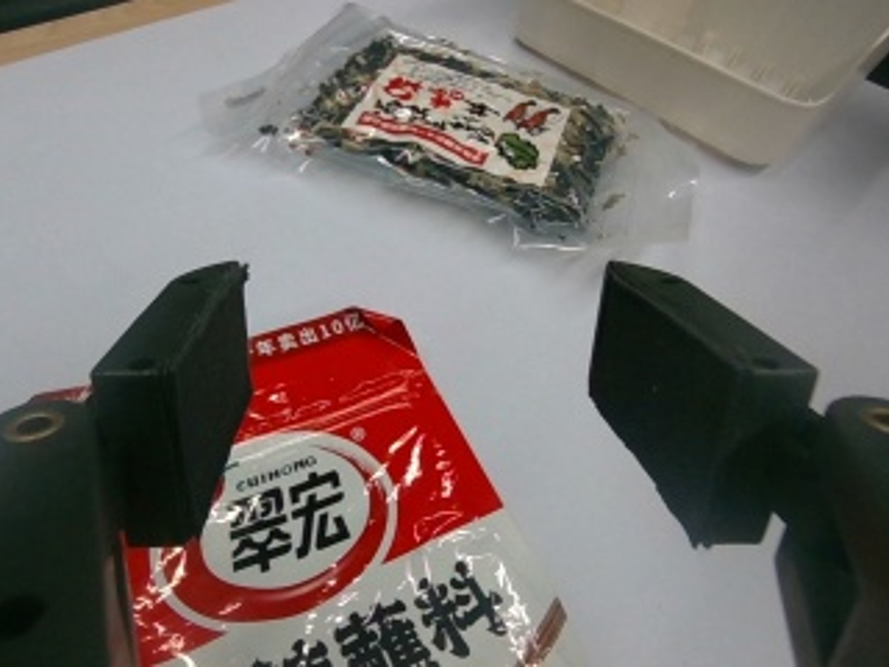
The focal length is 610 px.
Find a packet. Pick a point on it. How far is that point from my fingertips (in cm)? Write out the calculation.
Where the fingertips would meet: at (409, 307), depth ≈ 10.8 cm
Packet: at (384, 104), depth ≈ 36.0 cm
Ahead = object depth - fingertip depth = 36.0 - 10.8 = 25.2 cm
Right of the fingertips ≈ -0.4 cm
Down from the fingertips ≈ -13.3 cm
Straight-line distance = sqrt(ahead^2 + right^2 + down^2) = sqrt(25.2^2 + (-0.4)^2 + (-13.3)^2) = 28.5 cm
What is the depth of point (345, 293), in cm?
28.7
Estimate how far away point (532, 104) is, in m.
0.387
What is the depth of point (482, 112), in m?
0.369
